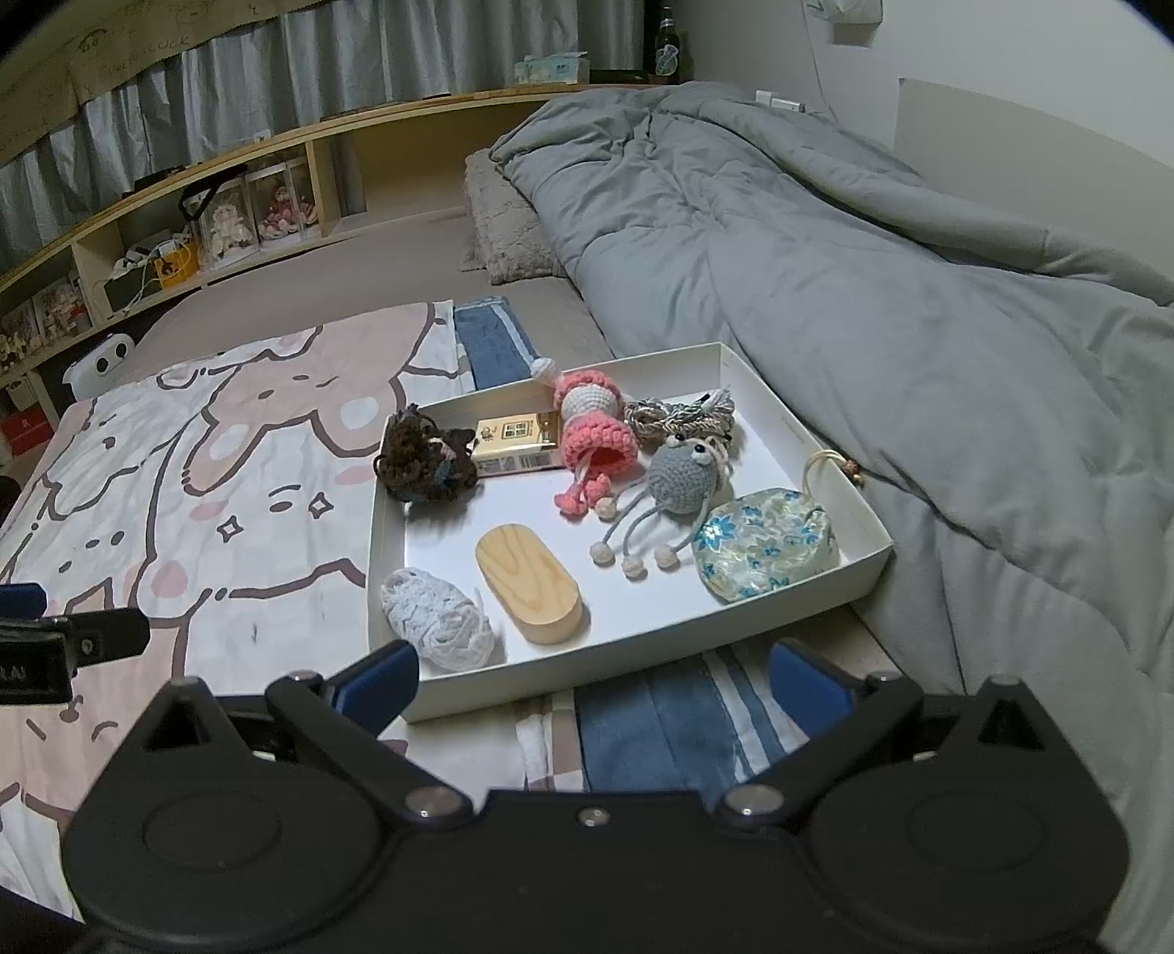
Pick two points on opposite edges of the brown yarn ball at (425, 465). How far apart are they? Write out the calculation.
Actual size ≈ 6.3 cm
Edges: (409, 504), (442, 429)
Size in the image = sqrt((442 - 409)^2 + (504 - 429)^2) = 82 px
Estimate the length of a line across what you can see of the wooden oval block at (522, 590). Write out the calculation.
Actual size ≈ 4.6 cm
Edges: (502, 605), (561, 563)
Size in the image = sqrt((561 - 502)^2 + (605 - 563)^2) = 72 px
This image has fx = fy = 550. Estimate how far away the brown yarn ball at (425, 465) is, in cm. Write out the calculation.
Distance from the camera = focal length * actual size / size in the image = 550 * 6.3 / 82 = 42.3 cm
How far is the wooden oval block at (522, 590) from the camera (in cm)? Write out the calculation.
Distance from the camera = focal length * actual size / size in the image = 550 * 4.6 / 72 = 35.1 cm
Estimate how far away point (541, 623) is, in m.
0.314
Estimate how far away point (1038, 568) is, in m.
0.223
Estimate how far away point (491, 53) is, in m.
1.073
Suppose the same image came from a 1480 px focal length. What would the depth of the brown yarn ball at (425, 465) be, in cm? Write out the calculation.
Distance from the camera = focal length * actual size / size in the image = 1480 * 6.3 / 82 = 113.7 cm
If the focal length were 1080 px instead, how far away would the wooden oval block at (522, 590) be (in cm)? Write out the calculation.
Distance from the camera = focal length * actual size / size in the image = 1080 * 4.6 / 72 = 69.0 cm
